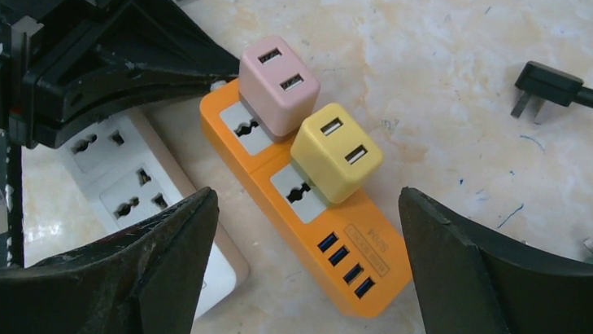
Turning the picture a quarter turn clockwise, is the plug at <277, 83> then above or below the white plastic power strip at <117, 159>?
below
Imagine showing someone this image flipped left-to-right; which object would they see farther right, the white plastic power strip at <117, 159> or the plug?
the white plastic power strip
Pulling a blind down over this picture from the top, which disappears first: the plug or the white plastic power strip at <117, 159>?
the plug
